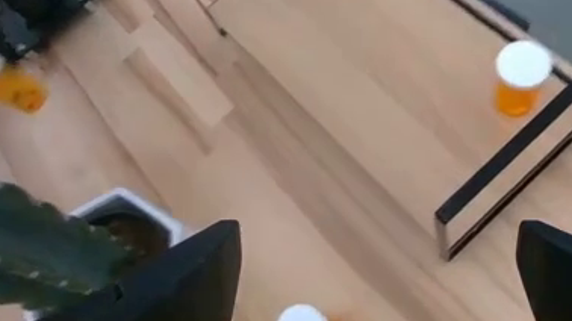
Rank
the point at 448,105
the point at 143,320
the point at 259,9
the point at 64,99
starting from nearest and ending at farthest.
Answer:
1. the point at 143,320
2. the point at 448,105
3. the point at 259,9
4. the point at 64,99

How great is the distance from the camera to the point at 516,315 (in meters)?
0.43

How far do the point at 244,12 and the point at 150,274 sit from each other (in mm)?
546

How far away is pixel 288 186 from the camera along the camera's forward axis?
1.790 feet

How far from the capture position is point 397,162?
471mm

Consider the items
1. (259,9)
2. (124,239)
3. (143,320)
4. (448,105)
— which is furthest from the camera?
(259,9)

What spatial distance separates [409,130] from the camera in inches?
18.82

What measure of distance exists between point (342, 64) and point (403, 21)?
3.19 inches

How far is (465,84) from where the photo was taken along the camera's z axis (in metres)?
0.48

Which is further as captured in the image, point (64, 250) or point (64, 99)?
point (64, 99)

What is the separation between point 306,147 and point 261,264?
0.448 feet

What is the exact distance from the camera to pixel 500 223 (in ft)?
1.52

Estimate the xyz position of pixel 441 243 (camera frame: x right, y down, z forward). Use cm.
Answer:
(12.9, 6.8, 39.7)

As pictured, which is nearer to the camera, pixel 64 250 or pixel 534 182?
pixel 64 250

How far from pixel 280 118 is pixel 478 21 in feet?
0.80

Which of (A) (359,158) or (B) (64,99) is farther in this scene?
(B) (64,99)

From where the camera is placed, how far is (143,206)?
0.43 m

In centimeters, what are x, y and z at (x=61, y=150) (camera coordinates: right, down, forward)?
(-28.5, -1.3, 66.1)

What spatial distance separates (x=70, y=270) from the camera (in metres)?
0.33

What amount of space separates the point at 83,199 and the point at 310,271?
0.989ft

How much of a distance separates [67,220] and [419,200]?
29.1 cm

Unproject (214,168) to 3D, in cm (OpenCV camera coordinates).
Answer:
(-8.1, 1.0, 58.2)

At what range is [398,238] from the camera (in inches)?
19.26
